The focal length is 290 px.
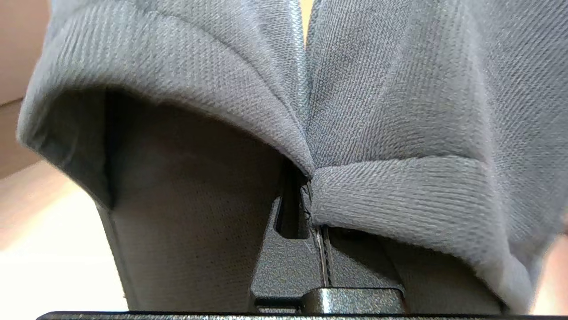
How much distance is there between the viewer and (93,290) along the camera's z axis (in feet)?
2.29

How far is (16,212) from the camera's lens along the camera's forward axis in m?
0.82

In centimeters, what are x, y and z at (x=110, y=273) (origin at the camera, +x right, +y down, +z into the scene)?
(-45.0, 28.8, 73.1)

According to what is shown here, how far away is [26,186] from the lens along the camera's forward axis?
88.2cm

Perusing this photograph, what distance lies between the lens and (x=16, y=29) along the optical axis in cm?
102.9

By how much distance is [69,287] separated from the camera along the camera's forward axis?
2.288 feet

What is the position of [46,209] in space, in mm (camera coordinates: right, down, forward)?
(-700, 142, 833)

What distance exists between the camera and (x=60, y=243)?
2.528 feet

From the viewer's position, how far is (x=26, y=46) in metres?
1.08

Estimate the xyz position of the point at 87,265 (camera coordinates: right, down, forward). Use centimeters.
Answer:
(-51.4, 27.1, 73.9)

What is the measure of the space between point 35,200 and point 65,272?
0.925ft

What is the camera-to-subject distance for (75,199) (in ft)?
2.85

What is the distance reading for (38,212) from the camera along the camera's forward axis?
825mm
